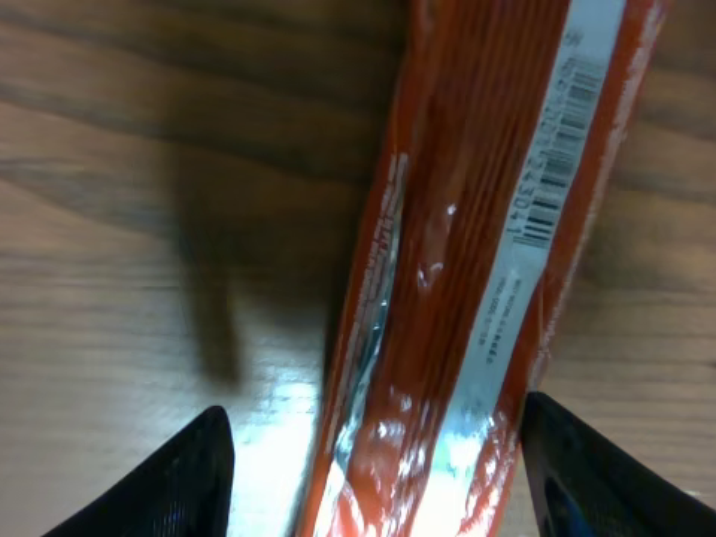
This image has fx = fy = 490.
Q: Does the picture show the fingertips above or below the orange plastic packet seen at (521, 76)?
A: below
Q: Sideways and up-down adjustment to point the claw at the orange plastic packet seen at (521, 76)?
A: 2.6 centimetres right, 6.6 centimetres up
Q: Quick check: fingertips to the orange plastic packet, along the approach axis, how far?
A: about 1.5 centimetres
